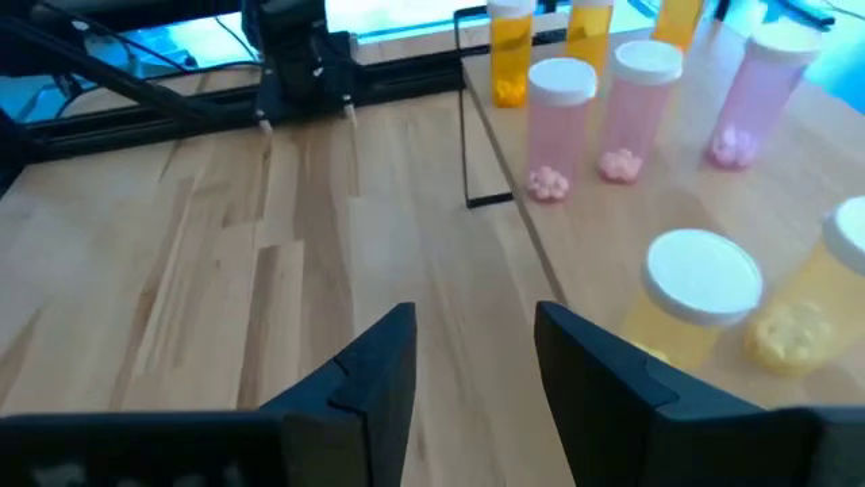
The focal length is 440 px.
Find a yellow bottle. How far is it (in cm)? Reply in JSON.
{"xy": [518, 41], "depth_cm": 24.1}
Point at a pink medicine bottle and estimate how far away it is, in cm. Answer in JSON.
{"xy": [781, 49], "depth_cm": 17.4}
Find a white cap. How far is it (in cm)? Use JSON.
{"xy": [700, 272], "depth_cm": 10.8}
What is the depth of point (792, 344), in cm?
14.8
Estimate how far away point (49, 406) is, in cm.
32.5
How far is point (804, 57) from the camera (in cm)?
17.3
